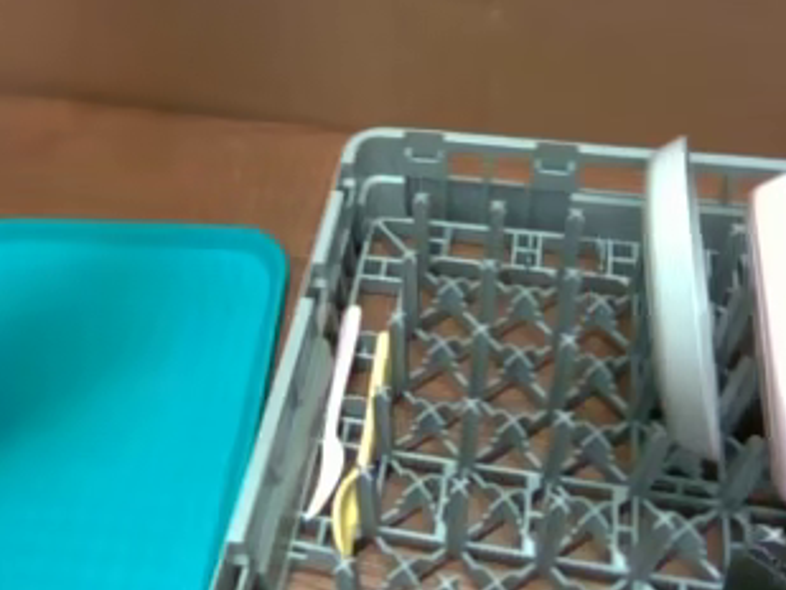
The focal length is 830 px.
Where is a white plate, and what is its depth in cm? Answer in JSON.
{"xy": [677, 286], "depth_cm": 39.1}
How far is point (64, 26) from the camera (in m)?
0.77
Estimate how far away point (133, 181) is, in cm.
75.1
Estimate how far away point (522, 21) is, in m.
0.64
